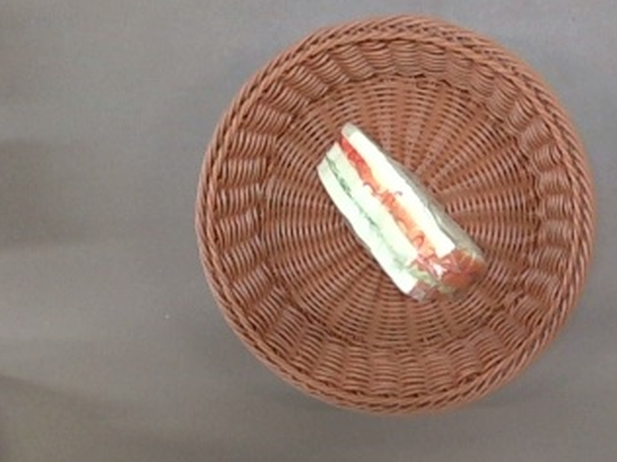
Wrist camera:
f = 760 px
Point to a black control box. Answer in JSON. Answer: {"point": null}
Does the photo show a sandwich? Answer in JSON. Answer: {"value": true}
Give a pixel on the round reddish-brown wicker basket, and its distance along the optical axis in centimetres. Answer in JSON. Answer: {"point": [256, 297], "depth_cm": 60.4}
